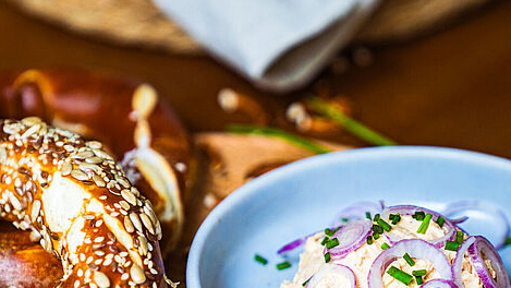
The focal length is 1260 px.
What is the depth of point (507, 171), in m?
0.597
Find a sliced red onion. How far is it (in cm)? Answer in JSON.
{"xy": [399, 253], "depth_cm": 50.6}
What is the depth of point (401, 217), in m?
0.529
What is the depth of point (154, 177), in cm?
61.3
